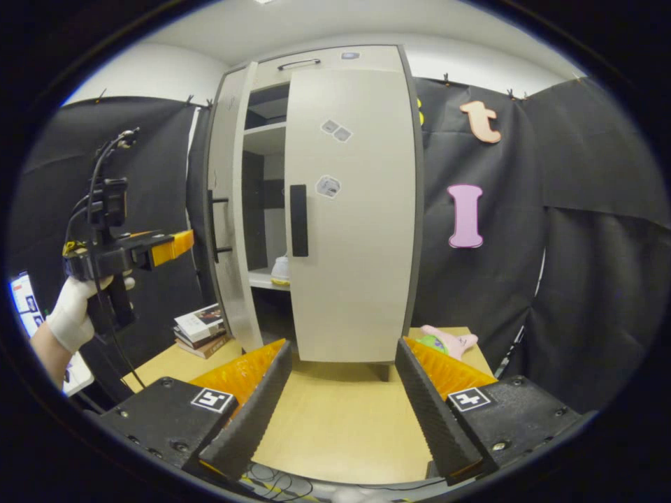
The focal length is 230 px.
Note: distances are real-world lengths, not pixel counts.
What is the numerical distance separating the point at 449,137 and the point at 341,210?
807 millimetres

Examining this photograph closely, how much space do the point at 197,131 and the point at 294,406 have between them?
1.535 m

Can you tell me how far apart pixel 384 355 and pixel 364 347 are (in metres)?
0.065

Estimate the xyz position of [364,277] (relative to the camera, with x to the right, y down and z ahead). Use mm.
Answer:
(60, 61, 453)

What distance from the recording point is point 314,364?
63.2 cm

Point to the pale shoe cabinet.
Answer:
[337,63]

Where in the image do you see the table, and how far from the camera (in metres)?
[337,426], 0.376 metres

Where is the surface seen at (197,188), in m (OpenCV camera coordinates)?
(-0.760, -0.400, 1.018)

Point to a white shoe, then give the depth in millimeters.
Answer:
(281,269), 529 millimeters

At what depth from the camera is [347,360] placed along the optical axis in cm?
51.2

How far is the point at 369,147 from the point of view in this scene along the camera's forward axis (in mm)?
382

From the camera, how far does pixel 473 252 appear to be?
87.4cm

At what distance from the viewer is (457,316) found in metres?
0.950

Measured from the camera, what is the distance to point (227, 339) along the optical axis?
0.724 meters

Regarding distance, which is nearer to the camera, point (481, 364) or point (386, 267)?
point (386, 267)

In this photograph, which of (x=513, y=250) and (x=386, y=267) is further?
(x=513, y=250)

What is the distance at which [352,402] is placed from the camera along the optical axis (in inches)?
18.30

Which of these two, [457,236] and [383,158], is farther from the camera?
[457,236]

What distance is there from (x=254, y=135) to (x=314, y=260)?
40.0 cm

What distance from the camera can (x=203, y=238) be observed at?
1077mm
